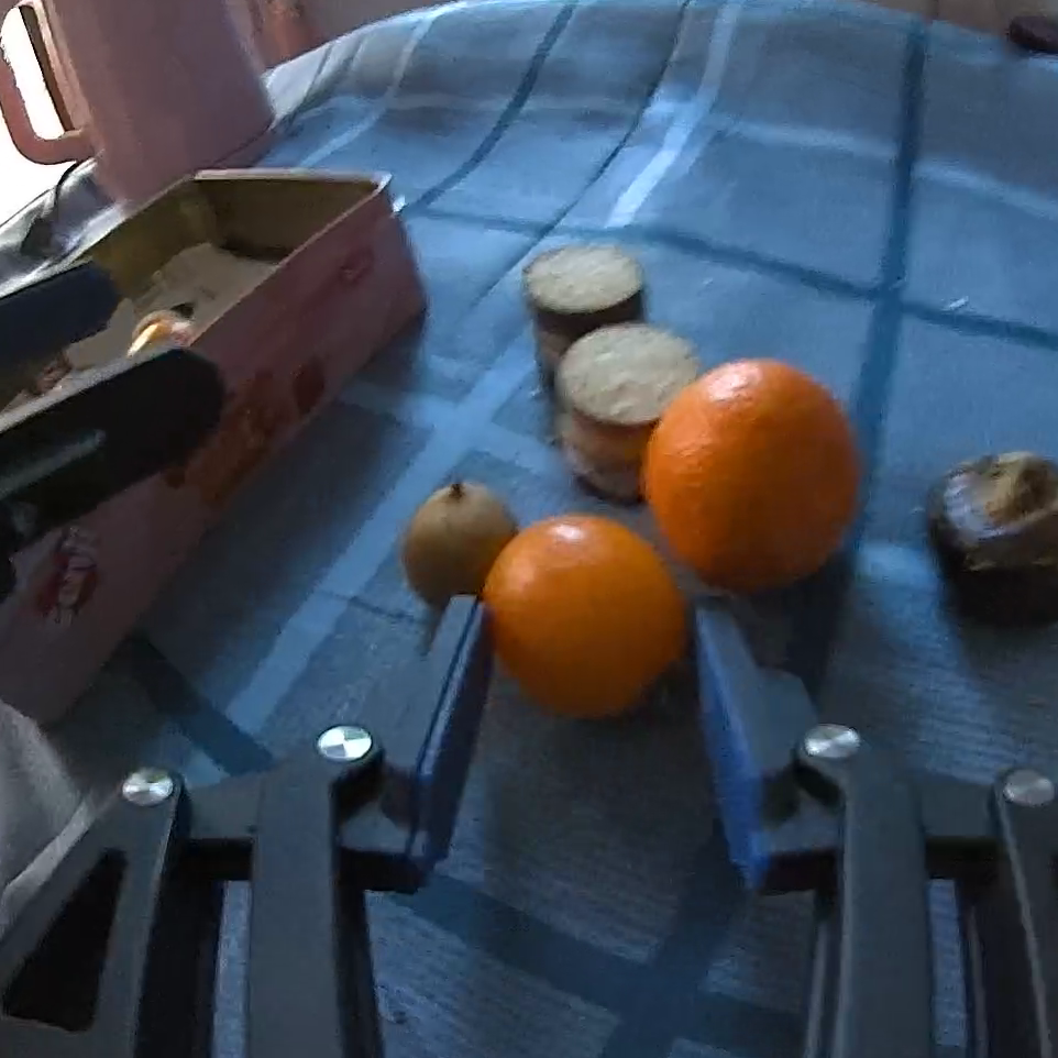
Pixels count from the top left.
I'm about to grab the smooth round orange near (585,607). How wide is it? ~3.6 cm.
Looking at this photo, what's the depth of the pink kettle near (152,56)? ~30.8 cm.
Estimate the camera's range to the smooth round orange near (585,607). ~10.9 cm.
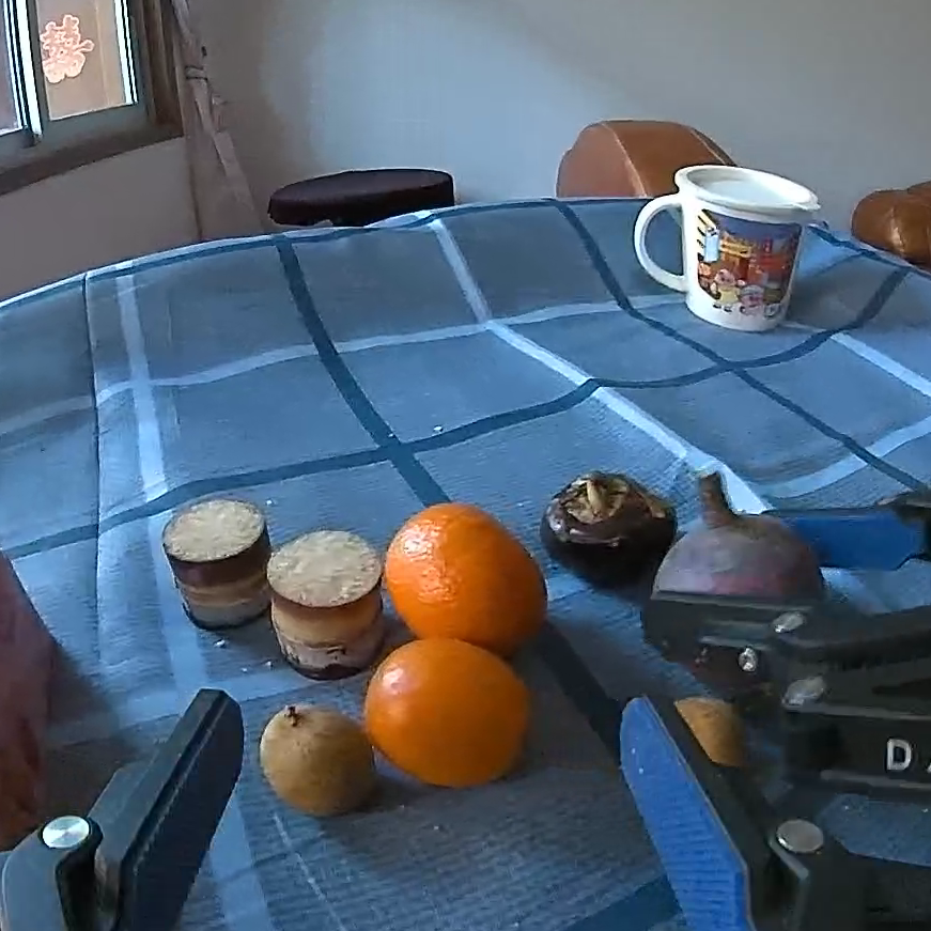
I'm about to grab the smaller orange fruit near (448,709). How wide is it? ~3.9 cm.
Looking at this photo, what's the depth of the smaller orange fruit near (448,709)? ~14.6 cm.
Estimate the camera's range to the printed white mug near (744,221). ~33.8 cm.
